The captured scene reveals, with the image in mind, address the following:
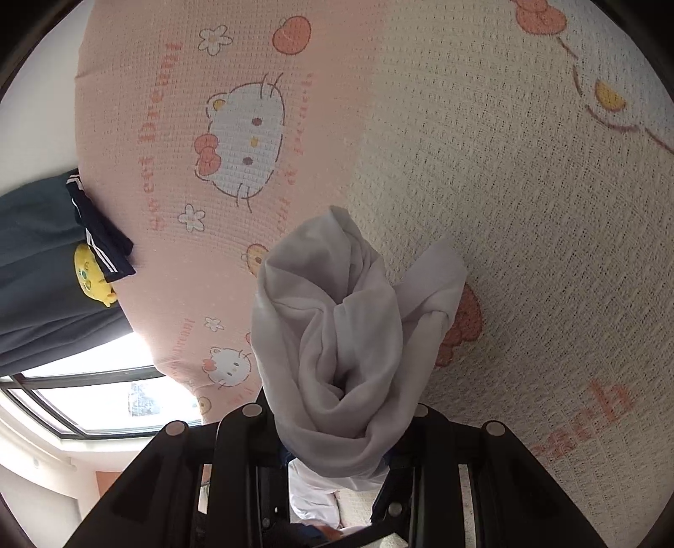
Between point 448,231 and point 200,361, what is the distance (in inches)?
26.38

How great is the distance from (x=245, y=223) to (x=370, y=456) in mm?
343

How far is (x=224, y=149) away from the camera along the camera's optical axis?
280 mm

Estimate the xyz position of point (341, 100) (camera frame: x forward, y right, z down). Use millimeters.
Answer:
(164, 4, -148)

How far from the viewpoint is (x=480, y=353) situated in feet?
0.343

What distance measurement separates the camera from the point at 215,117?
25.2 cm

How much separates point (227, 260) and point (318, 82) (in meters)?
0.300

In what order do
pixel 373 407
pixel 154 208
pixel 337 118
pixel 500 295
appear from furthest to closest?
pixel 154 208, pixel 337 118, pixel 500 295, pixel 373 407

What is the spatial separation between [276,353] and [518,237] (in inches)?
3.77

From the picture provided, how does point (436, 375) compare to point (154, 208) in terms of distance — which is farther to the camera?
point (154, 208)

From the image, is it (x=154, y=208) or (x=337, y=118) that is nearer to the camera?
(x=337, y=118)

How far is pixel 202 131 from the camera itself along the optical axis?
0.262m

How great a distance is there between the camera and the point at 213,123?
10.11 inches

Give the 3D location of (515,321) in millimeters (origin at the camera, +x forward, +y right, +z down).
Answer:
(86, 72, 13)

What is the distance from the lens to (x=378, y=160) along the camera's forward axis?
5.71 inches

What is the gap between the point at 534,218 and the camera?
7.1 cm

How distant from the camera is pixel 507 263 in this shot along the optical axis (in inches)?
3.38

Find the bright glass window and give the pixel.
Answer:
(105, 396)
